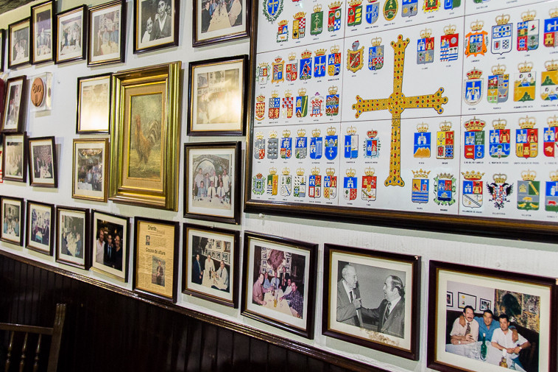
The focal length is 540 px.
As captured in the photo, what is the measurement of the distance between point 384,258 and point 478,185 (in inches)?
16.8

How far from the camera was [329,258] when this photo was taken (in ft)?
6.91

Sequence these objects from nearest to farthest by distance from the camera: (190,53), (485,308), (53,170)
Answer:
(485,308) → (190,53) → (53,170)

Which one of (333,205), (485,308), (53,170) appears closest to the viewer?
(485,308)

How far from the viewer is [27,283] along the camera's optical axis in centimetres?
389

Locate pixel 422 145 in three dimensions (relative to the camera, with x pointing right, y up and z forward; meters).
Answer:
(0.48, 0.14, 1.83)

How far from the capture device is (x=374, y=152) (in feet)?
6.40

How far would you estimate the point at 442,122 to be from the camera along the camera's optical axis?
1783 millimetres

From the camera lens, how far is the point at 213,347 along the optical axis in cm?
255

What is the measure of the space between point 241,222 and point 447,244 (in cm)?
95

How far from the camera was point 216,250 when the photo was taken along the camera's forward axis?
2550mm

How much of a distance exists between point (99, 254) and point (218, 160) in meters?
1.24

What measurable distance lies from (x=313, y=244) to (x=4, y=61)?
3350mm

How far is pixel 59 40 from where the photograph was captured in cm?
357

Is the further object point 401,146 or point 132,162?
point 132,162

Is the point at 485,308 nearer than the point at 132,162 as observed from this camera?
Yes

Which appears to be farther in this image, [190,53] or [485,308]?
[190,53]

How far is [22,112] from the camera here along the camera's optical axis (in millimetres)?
3966

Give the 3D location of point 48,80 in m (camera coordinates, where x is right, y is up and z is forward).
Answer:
(-1.62, 0.74, 3.69)

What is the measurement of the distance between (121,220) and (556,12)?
239 cm

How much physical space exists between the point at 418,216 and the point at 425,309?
310 millimetres

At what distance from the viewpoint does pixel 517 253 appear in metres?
1.66

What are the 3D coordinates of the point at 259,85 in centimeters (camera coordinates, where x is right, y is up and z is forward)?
(-9, 43, 232)
